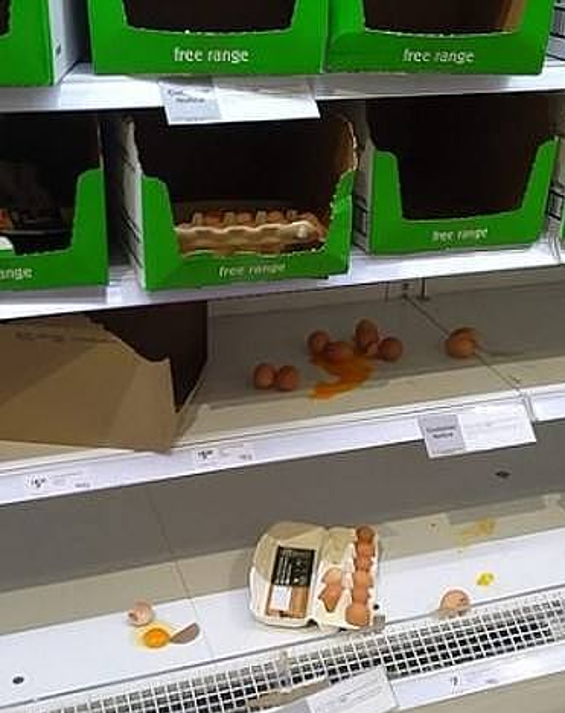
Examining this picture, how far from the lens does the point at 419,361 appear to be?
62.9 inches

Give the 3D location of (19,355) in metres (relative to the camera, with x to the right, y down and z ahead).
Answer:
(-0.36, 0.00, 1.27)

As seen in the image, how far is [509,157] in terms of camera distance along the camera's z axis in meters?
1.42

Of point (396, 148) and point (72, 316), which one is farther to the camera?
point (396, 148)

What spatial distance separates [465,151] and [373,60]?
1.64 ft

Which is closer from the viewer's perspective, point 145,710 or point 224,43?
point 224,43

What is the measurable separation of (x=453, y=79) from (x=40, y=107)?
1.67 feet

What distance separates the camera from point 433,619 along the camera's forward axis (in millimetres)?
1476

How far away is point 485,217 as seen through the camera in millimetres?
1277

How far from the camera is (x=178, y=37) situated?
1.04m

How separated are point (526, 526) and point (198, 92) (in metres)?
1.01

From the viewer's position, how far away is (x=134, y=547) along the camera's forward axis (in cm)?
159

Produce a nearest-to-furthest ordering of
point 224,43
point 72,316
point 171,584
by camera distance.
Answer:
point 224,43, point 72,316, point 171,584

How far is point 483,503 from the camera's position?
1738 millimetres

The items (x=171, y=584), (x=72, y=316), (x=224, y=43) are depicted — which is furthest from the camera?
(x=171, y=584)

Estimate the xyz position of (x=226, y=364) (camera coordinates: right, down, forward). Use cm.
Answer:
(-9, 1, 156)

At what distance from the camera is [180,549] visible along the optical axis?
1.59 metres

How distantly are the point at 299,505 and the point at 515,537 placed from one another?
0.39 m

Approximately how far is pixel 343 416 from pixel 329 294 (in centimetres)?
49

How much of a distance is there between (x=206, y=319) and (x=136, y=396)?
0.99ft

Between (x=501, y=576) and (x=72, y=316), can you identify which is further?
(x=501, y=576)

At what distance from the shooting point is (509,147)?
1422 millimetres

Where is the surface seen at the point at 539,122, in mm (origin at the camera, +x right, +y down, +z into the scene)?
(362, -329, 1334)
